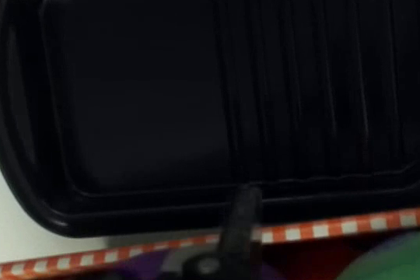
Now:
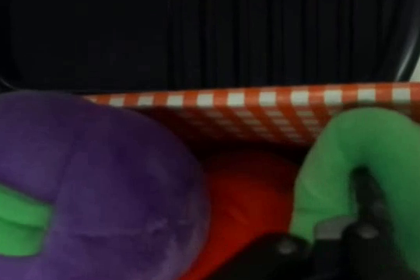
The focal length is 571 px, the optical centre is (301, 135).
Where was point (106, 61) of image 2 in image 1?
[172, 162]
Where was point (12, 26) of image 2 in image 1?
[80, 138]
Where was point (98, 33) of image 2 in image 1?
[162, 137]
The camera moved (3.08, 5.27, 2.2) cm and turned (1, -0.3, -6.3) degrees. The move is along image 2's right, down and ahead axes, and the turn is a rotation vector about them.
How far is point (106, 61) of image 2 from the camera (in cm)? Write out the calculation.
Same point in image 1: (172, 162)
Lens distortion: small
Without the rotation = (172, 162) rotated by (-1, 0.3, 6.3) degrees = (172, 158)
Disparity in y = 158 - 61 = 97 px
Pixels from centre = 158 - 135 = 23 px
Depth = (focal length * move down - pixels from centre * move ahead) / disparity = (571 * 5.27 - 23 * 2.2) / 97 = (3009.17 - 50.6) / 97 = 2958.57 / 97 = 30.5 cm
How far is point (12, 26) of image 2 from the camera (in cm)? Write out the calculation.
Same point in image 1: (80, 138)
Lens distortion: small
Without the rotation = (80, 138) rotated by (-1, 0.3, 6.3) degrees = (84, 124)
Disparity in y = 124 - 26 = 98 px
Pixels from centre = 124 - 135 = -11 px
Depth = (focal length * move down - pixels from centre * move ahead) / disparity = (571 * 5.27 - (-11) * 2.2) / 98 = (3009.17 - (-24.2)) / 98 = 3033.37 / 98 = 31.0 cm
